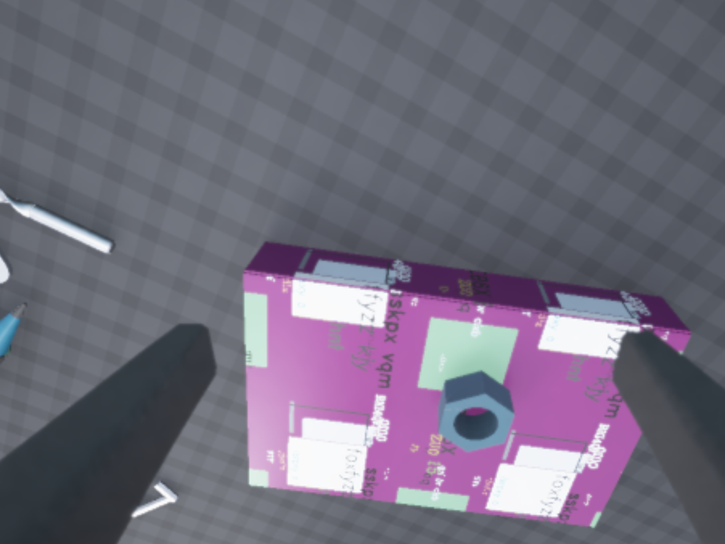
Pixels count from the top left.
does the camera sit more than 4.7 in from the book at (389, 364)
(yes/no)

Yes.

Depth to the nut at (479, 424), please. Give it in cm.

It's about 23.5 cm away.

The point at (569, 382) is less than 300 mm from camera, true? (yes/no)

Yes.

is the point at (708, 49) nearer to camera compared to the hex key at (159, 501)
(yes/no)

Yes.

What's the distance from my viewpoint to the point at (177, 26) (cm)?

Around 20.9 cm.

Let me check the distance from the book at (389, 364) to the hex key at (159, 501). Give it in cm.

Looks like 21.6 cm.

